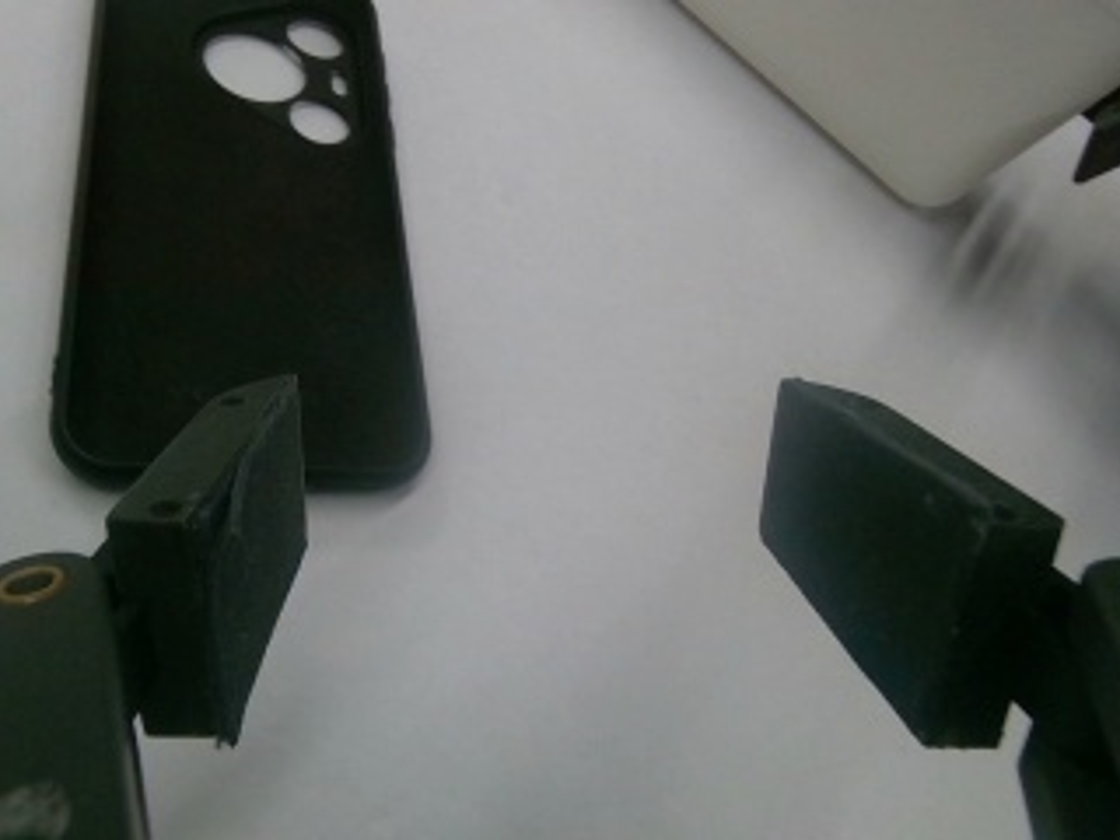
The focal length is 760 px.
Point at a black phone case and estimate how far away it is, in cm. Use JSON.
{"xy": [239, 285], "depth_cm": 18.3}
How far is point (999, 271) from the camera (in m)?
0.327
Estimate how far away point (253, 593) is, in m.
0.084
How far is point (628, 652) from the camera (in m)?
0.178
